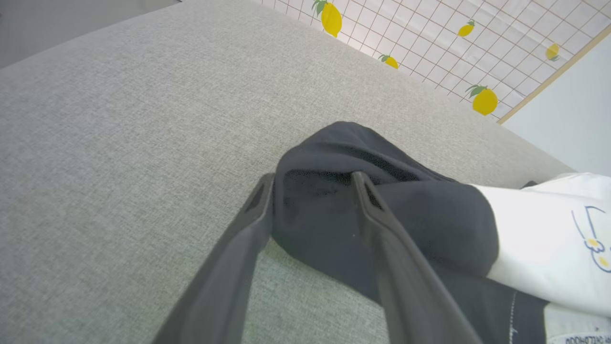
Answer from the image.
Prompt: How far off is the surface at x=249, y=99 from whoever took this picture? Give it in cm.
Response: 21.1 cm

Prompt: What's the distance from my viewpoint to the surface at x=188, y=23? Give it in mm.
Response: 262 mm

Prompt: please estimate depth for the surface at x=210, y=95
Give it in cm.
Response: 20.0 cm

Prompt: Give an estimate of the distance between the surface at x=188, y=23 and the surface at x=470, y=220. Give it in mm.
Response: 326 mm

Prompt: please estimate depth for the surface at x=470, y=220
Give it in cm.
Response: 14.2 cm

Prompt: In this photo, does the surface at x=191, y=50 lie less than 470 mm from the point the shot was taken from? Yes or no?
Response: yes

